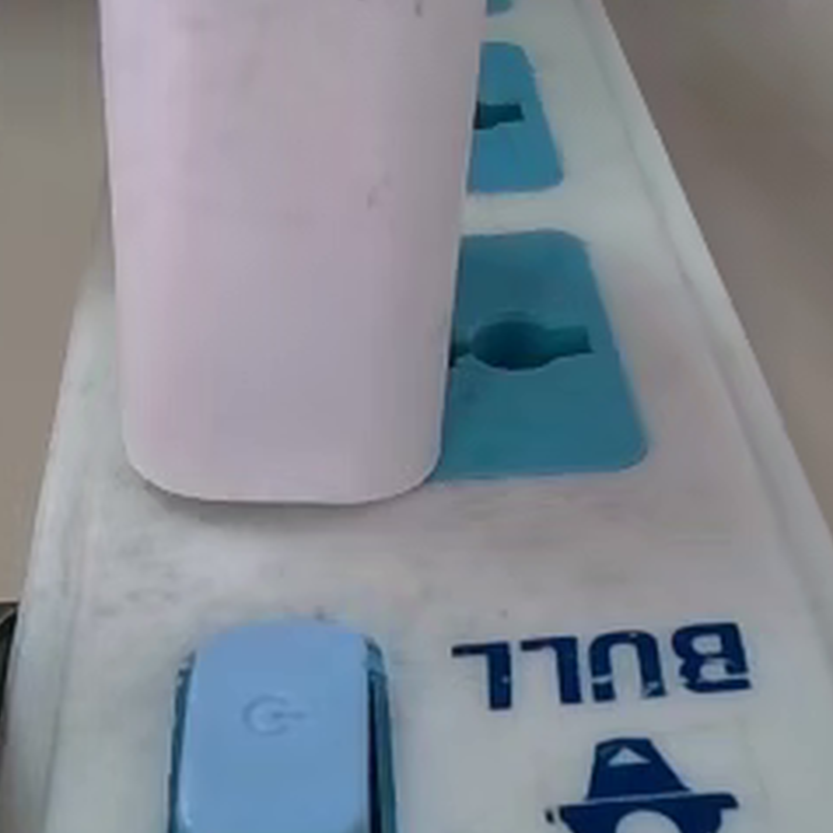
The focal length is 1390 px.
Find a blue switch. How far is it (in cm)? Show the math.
Location: (274, 722)
Opposite edges: (176, 761), (372, 761)
Size in pixels = 372 - 176 = 196 px
True size: about 1.1 cm
Depth = focal length * true size / size in pixels = 1390 * 1.1 / 196 = 7.8 cm
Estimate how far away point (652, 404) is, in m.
0.104
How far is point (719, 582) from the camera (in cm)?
9.0
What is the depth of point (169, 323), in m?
0.089
